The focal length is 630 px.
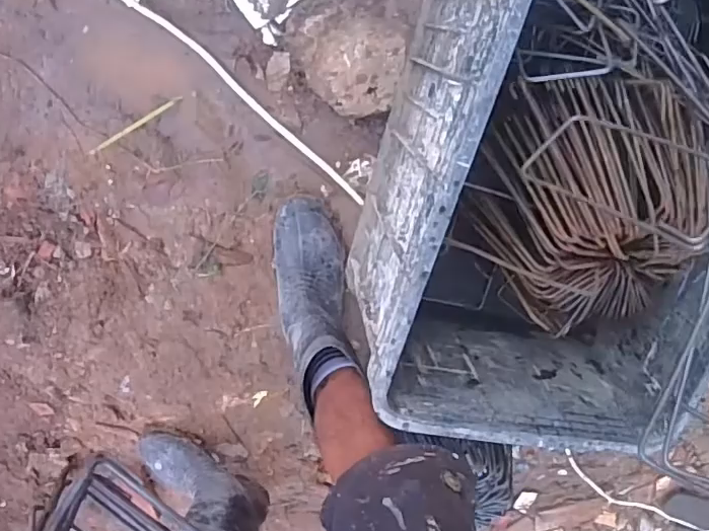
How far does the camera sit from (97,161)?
2.752ft

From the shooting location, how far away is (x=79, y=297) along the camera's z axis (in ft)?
3.178

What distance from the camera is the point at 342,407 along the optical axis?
70.9 cm

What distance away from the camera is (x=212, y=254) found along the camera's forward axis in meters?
0.927

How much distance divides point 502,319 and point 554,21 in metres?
0.465

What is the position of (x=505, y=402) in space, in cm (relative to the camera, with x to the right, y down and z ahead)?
(18.1, 16.0, 71.8)

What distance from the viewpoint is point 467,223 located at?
793mm

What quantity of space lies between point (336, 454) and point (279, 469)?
496mm

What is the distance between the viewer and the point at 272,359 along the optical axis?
100.6cm

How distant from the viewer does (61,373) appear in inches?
38.94

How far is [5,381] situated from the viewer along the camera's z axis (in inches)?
38.78

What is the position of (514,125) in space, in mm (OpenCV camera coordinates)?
(184, -168, 703)

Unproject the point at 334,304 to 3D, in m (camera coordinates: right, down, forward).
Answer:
(-0.029, 0.055, 0.895)

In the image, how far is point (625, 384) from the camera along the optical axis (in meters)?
0.823
